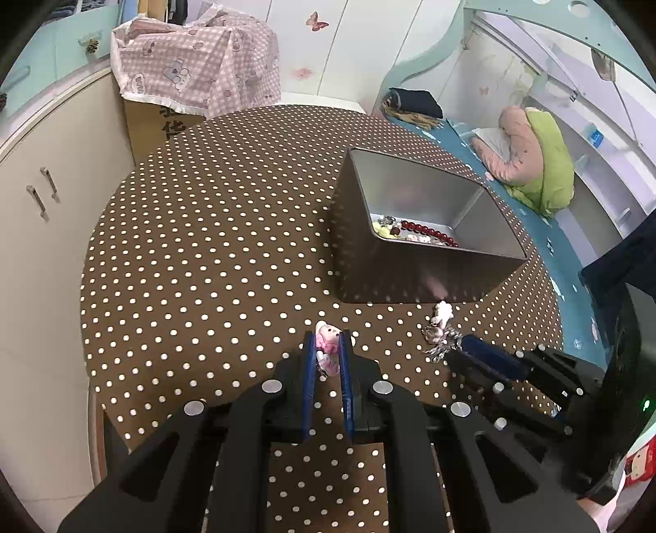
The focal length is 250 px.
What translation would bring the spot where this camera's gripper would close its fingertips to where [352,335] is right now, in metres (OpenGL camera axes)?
(0.016, -0.006, -0.037)

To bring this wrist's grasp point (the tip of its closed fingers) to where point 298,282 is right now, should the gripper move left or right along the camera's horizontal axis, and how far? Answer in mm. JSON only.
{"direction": "left", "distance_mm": 22}

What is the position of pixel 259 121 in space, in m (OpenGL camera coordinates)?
(-0.100, 0.220, -0.308)

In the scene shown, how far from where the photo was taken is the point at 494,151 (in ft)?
3.79

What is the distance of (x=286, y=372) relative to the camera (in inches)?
3.33

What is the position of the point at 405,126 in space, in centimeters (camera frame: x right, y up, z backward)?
(41.9, 81.6, -118.1)

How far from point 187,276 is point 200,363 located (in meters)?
0.07

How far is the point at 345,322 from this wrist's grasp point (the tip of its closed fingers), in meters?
0.04

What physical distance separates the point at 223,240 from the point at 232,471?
0.17m

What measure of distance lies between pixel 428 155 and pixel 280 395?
0.42m

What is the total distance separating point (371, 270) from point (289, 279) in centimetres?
6.3

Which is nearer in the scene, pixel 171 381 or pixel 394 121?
pixel 171 381

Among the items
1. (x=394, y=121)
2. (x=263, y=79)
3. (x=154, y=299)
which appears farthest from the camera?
(x=394, y=121)

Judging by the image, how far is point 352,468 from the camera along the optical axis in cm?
11.8

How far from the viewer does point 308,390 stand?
7.7 cm

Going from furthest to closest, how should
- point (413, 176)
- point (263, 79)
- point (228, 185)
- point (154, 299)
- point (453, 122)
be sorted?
point (453, 122), point (263, 79), point (228, 185), point (413, 176), point (154, 299)

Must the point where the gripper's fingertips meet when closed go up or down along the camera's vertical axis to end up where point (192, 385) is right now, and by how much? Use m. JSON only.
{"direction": "down", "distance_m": 0.031}

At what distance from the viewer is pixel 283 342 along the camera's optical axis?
0.15 meters

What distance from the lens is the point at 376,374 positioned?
86 millimetres

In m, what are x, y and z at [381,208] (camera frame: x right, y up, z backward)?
(0.050, 0.063, -0.231)

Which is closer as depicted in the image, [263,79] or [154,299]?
[154,299]

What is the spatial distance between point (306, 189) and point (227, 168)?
8.8 cm

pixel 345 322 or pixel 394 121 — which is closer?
pixel 345 322

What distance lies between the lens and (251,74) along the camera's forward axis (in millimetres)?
729

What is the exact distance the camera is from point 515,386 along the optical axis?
0.17 metres

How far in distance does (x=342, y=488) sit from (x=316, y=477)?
0.02m

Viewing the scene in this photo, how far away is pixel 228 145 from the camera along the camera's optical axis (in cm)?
25.9
